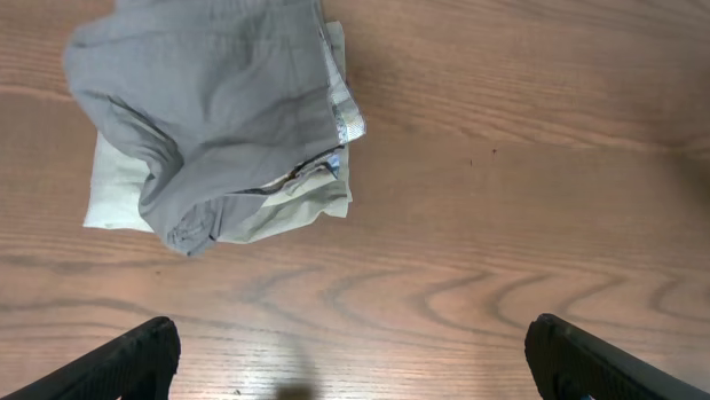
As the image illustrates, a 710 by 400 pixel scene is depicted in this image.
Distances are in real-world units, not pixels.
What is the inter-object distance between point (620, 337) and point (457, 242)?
254 mm

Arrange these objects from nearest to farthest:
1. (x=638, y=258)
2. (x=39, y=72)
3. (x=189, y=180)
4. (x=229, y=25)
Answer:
1. (x=189, y=180)
2. (x=229, y=25)
3. (x=39, y=72)
4. (x=638, y=258)

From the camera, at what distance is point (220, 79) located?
0.410 m

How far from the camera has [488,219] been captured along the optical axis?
0.489 meters

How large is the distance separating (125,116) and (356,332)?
0.350m

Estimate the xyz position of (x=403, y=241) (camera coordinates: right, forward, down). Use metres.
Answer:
(0.061, 0.470, 0.052)

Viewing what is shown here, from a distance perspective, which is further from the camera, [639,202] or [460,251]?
[639,202]

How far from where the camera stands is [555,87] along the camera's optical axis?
534mm

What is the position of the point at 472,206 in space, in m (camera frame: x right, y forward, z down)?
(0.154, 0.489, 0.009)

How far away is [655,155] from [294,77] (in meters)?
0.524

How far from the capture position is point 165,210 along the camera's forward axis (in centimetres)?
35.8

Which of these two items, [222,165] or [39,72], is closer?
[222,165]

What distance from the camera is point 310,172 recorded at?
0.417 m

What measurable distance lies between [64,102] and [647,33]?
2.695 feet

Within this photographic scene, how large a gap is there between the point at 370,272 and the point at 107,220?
0.978 feet

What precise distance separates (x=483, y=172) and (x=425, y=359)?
251 mm

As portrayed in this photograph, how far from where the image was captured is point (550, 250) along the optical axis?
1.618 feet

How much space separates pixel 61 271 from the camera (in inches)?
16.26

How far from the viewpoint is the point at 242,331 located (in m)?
0.429

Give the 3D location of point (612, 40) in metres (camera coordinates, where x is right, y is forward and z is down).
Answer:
(0.389, 0.560, -0.241)

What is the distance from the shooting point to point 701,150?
0.549m

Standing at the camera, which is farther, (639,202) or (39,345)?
(639,202)

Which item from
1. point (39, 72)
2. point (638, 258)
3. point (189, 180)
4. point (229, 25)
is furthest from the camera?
point (638, 258)
